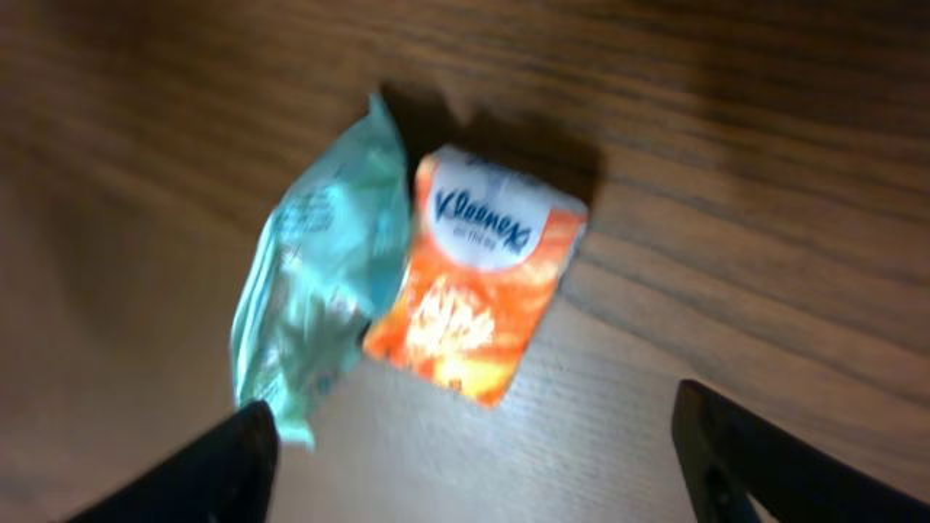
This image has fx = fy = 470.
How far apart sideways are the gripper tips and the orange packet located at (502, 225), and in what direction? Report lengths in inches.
right by 0.5
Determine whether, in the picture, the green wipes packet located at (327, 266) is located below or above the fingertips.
above
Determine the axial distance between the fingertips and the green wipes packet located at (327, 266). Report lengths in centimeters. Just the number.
4.9
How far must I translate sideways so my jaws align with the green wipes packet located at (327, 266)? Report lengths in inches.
left by 1.5
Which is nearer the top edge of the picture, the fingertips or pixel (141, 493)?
the fingertips
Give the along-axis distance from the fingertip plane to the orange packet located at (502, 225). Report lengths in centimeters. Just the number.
5.6
